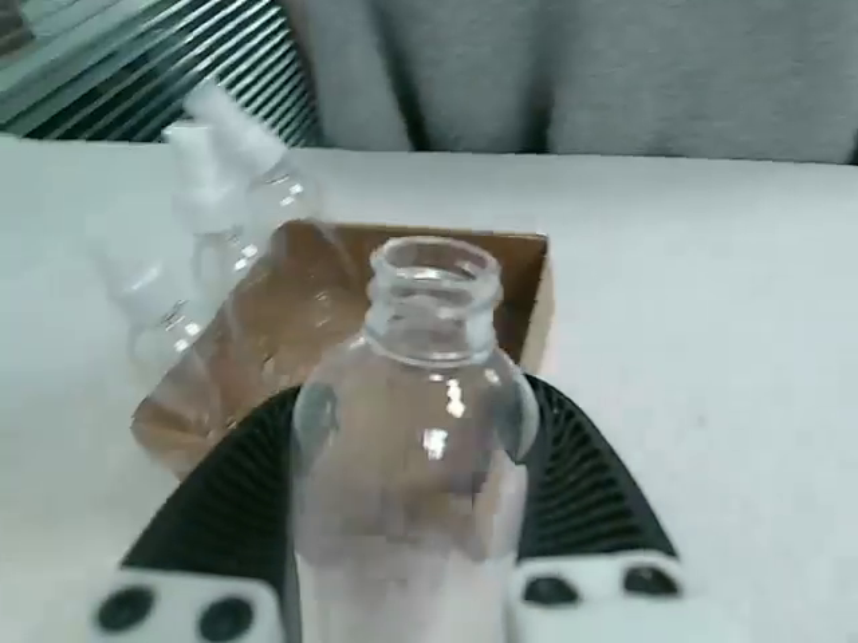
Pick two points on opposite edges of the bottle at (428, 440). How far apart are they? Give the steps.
Real size ≈ 4.5 cm
Endpoints: (294, 440), (532, 440)
Size in pixels = 532 - 294 = 238 px
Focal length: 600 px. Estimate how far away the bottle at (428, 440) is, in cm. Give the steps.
Depth = focal length * real size / size in pixels = 600 * 4.5 / 238 = 11.3 cm
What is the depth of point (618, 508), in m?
0.090
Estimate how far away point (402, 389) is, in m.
0.109
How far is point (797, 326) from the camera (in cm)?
30.7
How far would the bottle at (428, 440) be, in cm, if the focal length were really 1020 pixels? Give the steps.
Depth = focal length * real size / size in pixels = 1020 * 4.5 / 238 = 19.3 cm
